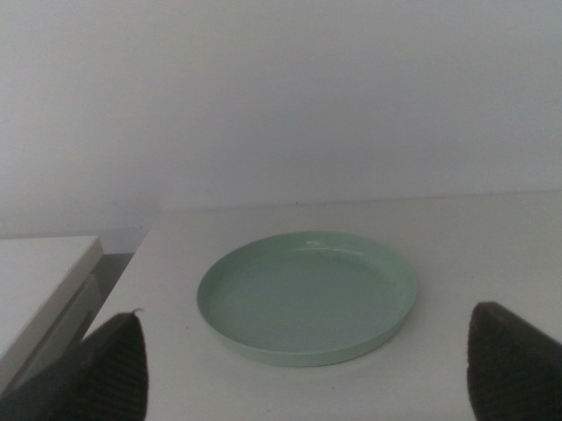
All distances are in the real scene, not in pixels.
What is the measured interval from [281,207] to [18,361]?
32.2 centimetres

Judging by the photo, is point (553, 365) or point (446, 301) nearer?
point (553, 365)

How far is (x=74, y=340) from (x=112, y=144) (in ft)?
0.750

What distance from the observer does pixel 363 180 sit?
625 millimetres

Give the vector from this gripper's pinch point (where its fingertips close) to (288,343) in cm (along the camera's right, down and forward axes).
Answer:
(-0.1, 7.2, 28.3)

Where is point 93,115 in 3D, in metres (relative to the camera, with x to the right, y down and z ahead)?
(-0.213, -0.108, 0.610)

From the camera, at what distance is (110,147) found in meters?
0.627

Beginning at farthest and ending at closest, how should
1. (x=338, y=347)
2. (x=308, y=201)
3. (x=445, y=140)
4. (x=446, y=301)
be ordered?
(x=308, y=201), (x=445, y=140), (x=446, y=301), (x=338, y=347)

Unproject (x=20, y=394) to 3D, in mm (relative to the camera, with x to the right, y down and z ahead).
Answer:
(-40, 29, 84)

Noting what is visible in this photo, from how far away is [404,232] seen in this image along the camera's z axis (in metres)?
0.555

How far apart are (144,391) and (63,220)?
60.9cm

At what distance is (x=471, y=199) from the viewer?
24.09 inches

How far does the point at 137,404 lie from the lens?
0.368 ft

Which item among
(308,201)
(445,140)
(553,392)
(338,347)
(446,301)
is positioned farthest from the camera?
(308,201)

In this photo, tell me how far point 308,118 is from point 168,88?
159 mm

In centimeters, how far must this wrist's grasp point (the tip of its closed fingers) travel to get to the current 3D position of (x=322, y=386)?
26.1

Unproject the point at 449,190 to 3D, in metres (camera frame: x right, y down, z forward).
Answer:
(0.199, -0.024, 0.623)

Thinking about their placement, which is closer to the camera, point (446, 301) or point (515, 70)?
point (446, 301)

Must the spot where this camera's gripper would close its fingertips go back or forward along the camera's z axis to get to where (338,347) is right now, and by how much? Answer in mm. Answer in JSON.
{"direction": "forward", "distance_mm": 252}

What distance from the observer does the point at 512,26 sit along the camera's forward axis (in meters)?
0.539

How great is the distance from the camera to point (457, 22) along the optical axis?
54.1 cm

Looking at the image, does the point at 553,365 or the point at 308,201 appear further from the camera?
the point at 308,201

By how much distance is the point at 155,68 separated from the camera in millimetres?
583

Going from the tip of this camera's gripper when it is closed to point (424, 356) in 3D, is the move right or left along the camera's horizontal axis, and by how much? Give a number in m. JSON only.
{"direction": "right", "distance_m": 0.096}

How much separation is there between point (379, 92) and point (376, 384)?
1.096 ft

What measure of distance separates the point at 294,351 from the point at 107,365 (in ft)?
1.011

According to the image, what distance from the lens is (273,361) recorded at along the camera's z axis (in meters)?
0.378
